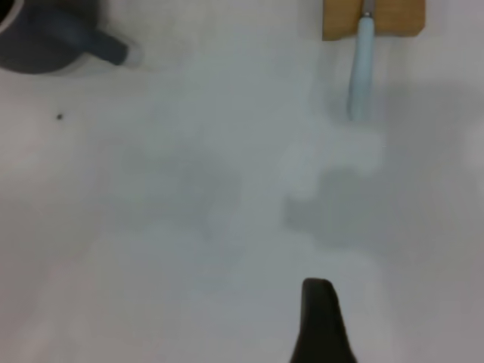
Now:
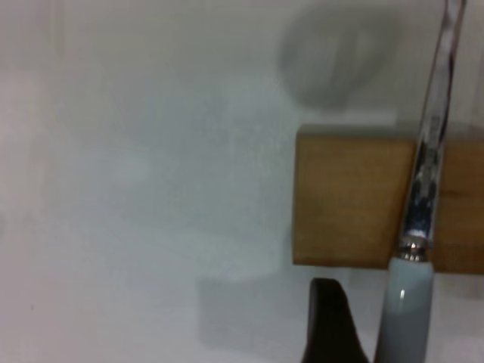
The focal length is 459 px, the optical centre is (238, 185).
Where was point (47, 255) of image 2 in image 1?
[209, 75]
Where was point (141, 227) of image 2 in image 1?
[253, 57]
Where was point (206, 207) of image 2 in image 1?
[284, 45]
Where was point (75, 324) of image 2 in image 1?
[221, 108]
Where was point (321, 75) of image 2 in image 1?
out of view
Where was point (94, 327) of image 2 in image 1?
[231, 110]
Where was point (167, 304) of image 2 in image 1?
[266, 95]
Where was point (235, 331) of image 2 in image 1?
[298, 106]
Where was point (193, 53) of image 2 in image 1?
out of view
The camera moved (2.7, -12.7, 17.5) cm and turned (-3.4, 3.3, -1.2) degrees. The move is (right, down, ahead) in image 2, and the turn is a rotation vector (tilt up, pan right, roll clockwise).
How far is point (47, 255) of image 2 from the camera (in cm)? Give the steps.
Match in image 1: (209, 75)
Lens distortion: small
Corrected for the turn = (209, 75) rotated by (3.4, -3.3, 1.2) degrees = (184, 44)
Parallax in y = 44 − 255 = -211 px
Pixels from centre = 44 − 185 = -141 px
Depth = (focal length × move down − pixels from centre × move ahead) ÷ parallax = (459 × (-12.7) − (-141) × 17.5) ÷ (-211) = (-5829.3 − (-2467.5)) ÷ (-211) = -3361.8 ÷ (-211) = 15.9 cm
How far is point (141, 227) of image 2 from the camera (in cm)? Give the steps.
Match in image 1: (253, 57)
Lens distortion: small
Corrected for the turn = (253, 57) rotated by (3.4, -3.3, 1.2) degrees = (230, 27)
Parallax in y = 27 − 227 = -200 px
Pixels from centre = 27 − 185 = -158 px
Depth = (focal length × move down − pixels from centre × move ahead) ÷ parallax = (459 × (-12.7) − (-158) × 17.5) ÷ (-200) = (-5829.3 − (-2765)) ÷ (-200) = -3064.3 ÷ (-200) = 15.3 cm
